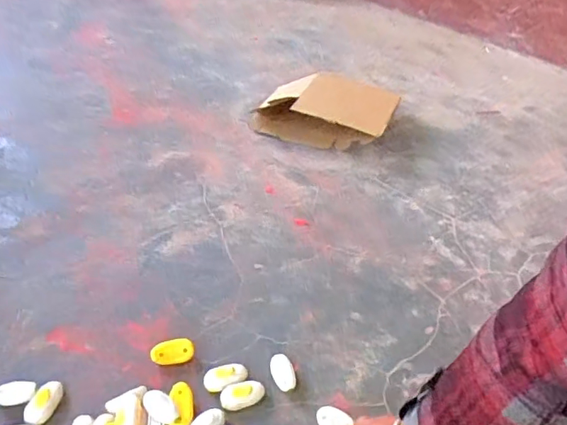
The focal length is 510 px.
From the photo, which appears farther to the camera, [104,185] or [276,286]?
[104,185]

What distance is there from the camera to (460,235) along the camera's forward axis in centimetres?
99.9

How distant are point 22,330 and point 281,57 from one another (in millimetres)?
1305

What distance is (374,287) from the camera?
2.885ft

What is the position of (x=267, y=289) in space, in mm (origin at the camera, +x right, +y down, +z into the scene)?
(-27, 132, 871)

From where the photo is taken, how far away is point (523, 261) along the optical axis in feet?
3.125

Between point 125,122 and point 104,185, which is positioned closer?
point 104,185

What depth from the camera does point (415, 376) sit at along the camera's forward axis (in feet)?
2.421

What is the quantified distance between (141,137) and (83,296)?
52.6cm

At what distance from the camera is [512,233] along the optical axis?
1.020 m

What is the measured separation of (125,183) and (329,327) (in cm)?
55.8

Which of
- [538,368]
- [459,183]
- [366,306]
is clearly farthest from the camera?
[459,183]

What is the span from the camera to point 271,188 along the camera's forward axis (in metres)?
1.119

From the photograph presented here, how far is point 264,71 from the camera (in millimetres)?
1682

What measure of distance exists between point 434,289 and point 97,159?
0.784 m

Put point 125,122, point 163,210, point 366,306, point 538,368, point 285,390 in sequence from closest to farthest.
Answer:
1. point 538,368
2. point 285,390
3. point 366,306
4. point 163,210
5. point 125,122

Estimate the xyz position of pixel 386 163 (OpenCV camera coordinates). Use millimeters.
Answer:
(245, -116, 1208)

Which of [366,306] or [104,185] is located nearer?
[366,306]

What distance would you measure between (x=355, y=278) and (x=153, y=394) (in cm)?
39.9

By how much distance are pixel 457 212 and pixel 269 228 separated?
407 mm

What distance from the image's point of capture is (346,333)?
80.5 centimetres

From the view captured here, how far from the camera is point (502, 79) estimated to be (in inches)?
63.80

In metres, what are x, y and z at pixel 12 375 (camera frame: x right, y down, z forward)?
(-0.388, 0.233, 0.726)
